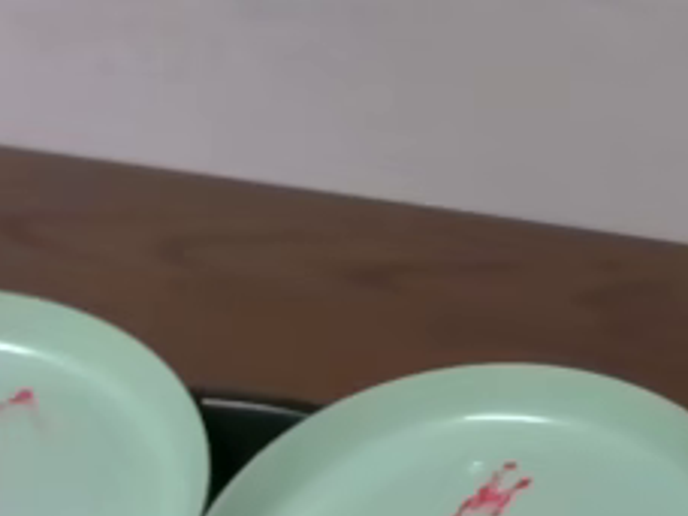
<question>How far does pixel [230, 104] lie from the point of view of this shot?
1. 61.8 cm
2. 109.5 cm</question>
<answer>1</answer>
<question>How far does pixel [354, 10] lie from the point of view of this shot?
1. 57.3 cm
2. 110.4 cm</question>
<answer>1</answer>
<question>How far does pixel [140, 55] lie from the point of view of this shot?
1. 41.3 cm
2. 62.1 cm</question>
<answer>2</answer>
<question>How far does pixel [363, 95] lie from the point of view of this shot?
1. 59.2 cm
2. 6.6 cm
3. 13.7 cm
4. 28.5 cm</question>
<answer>1</answer>
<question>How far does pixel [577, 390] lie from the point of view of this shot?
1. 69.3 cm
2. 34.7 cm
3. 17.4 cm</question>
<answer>2</answer>
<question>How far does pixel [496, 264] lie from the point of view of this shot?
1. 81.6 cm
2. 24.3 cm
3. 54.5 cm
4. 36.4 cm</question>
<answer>3</answer>
